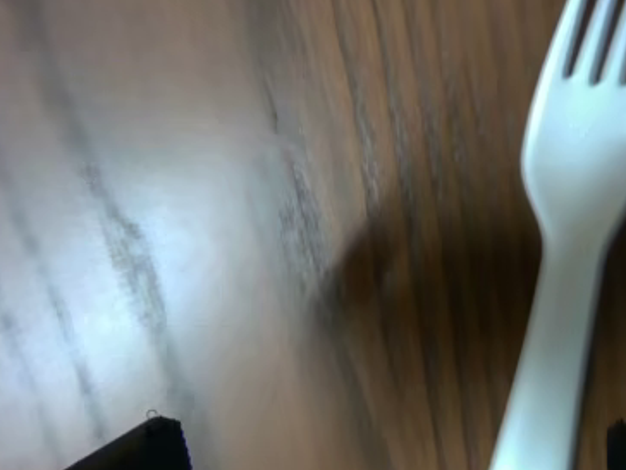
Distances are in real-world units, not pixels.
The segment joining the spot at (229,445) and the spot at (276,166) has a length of 71 millimetres.
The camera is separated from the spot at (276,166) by 127 millimetres.
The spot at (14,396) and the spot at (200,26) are 101 millimetres apart.
